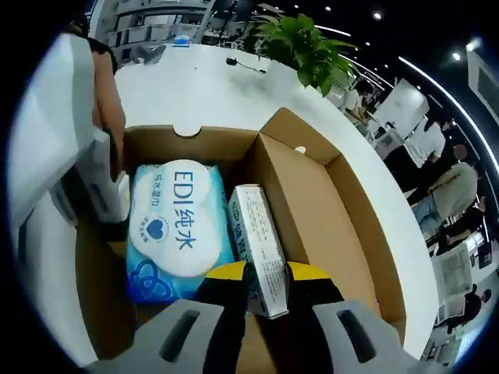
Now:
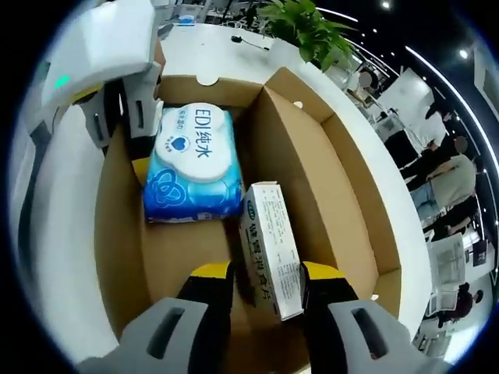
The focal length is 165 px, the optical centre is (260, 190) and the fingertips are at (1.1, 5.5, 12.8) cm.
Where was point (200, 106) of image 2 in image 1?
[181, 166]
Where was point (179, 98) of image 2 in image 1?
[157, 155]
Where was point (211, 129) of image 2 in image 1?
[194, 204]
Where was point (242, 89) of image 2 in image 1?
[231, 139]
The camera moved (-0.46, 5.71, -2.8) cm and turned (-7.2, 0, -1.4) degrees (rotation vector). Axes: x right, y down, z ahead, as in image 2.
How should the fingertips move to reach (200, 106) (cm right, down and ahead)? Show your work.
In image 1: (181, 166)
Lens distortion: too large to triangulate
Depth ~ 17.1 cm
Right of the camera ~ -7.2 cm
Down from the camera ~ -10.2 cm
Offset = (right, down, depth) - fingertips = (-7.2, -10.2, 17.1) - (1.1, 5.5, 12.8) = (-8.3, -15.7, 4.3) cm
Between the fingers? no
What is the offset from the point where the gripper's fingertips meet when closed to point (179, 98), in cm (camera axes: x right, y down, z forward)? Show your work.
In image 1: (157, 155)
Lens distortion: too large to triangulate
Depth ~ 16.4 cm
Right of the camera ~ -10.1 cm
Down from the camera ~ -11.5 cm
Offset = (right, down, depth) - fingertips = (-10.1, -11.5, 16.4) - (1.1, 5.5, 12.8) = (-11.2, -17.0, 3.6) cm
Between the fingers? no
